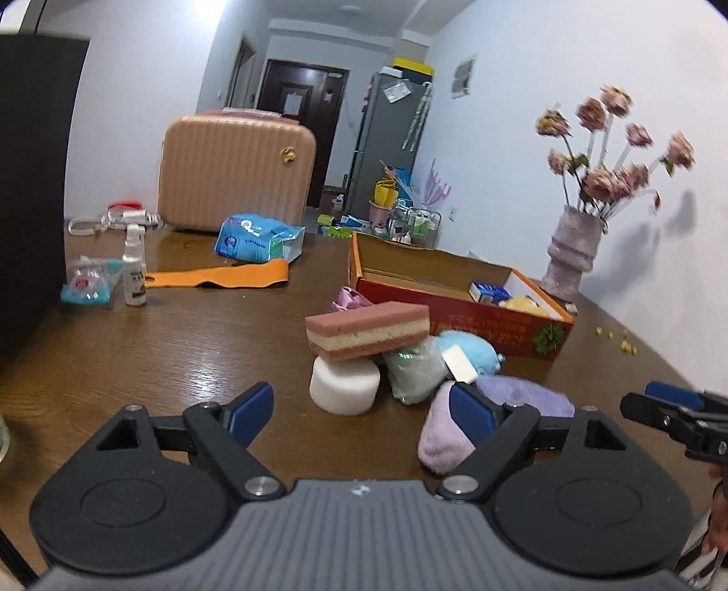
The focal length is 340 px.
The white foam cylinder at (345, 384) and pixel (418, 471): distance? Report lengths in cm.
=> 9.2
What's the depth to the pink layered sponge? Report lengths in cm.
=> 28.2
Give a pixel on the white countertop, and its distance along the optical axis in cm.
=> No white countertop visible
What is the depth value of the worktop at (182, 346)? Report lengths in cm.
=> 31.0
